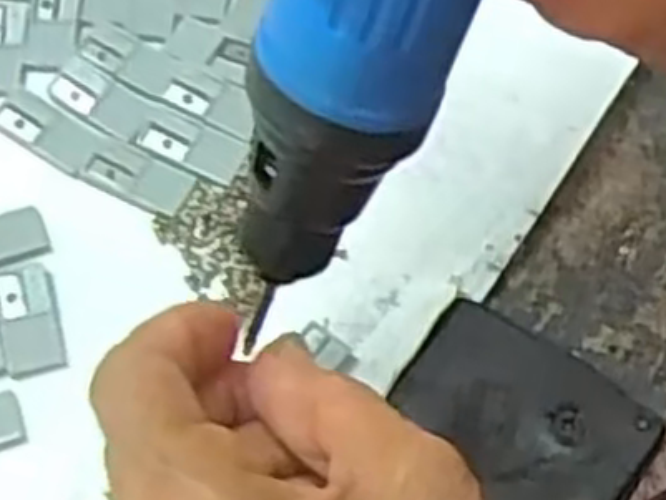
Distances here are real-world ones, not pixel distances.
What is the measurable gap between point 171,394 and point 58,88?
0.137m

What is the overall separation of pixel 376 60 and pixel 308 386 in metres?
0.075

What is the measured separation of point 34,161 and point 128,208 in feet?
0.095

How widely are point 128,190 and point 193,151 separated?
1.9 centimetres

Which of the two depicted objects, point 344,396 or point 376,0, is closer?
point 376,0

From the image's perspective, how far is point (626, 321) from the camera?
0.936ft

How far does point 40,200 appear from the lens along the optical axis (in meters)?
0.307

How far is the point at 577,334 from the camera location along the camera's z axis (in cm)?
28.5

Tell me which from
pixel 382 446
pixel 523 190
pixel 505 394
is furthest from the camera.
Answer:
pixel 523 190

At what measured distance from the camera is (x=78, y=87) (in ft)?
1.057

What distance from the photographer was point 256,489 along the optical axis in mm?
194

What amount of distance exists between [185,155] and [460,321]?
3.41 inches

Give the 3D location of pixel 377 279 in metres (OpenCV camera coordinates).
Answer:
(0.012, 0.008, 0.295)

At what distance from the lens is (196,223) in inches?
11.87

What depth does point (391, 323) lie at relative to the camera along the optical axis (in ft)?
0.941

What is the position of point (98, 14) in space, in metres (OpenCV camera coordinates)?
(-0.063, -0.064, 0.334)

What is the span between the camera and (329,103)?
0.192 meters

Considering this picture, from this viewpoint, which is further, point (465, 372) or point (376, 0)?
point (465, 372)

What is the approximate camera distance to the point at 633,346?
282 millimetres

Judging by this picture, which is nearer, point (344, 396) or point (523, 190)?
point (344, 396)

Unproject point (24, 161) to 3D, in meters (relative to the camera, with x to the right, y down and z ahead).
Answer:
(-0.079, -0.022, 0.313)

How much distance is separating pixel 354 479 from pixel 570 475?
0.070 m

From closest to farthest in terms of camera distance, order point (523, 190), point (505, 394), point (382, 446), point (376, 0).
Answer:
point (376, 0) < point (382, 446) < point (505, 394) < point (523, 190)
